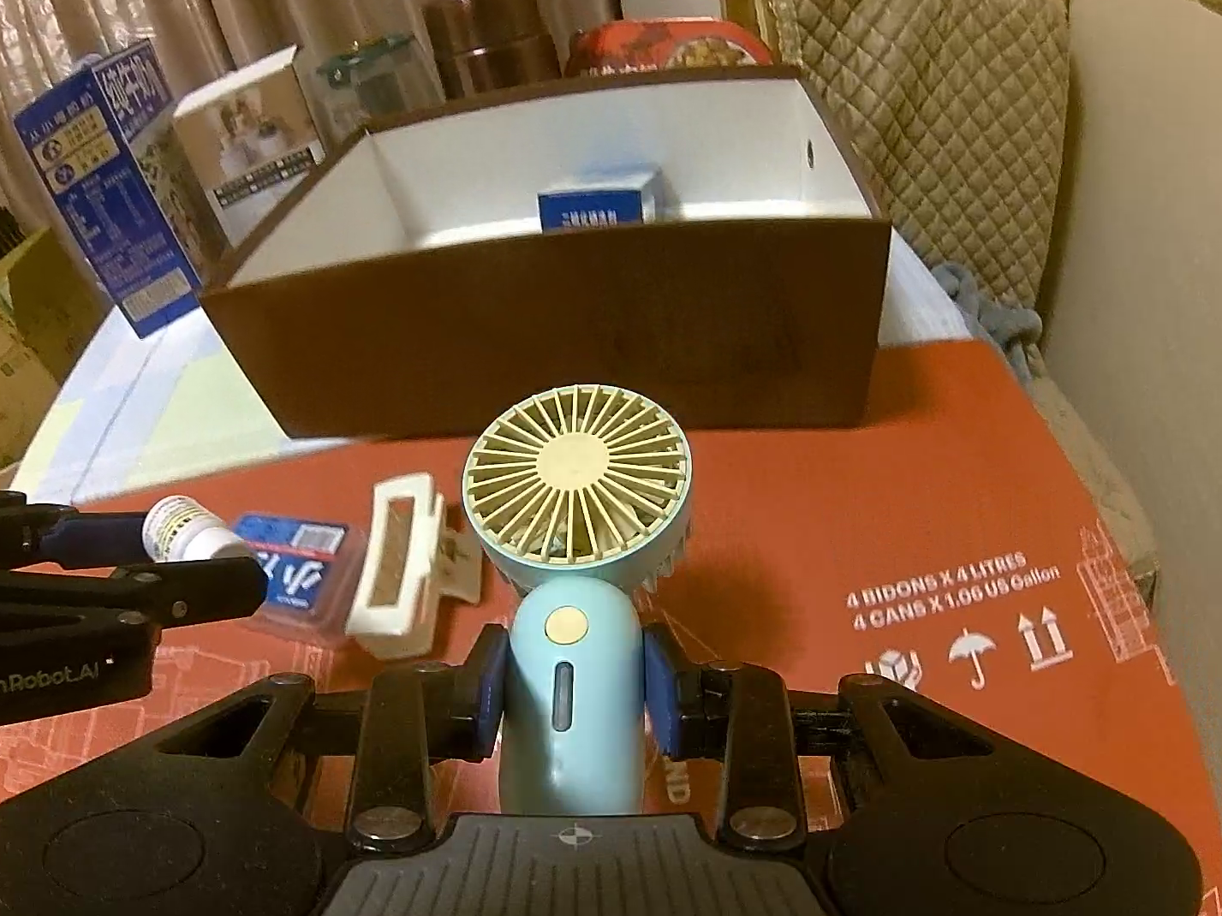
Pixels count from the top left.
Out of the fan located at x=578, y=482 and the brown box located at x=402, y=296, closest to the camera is the fan.
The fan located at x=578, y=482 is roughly 5.4 cm across.
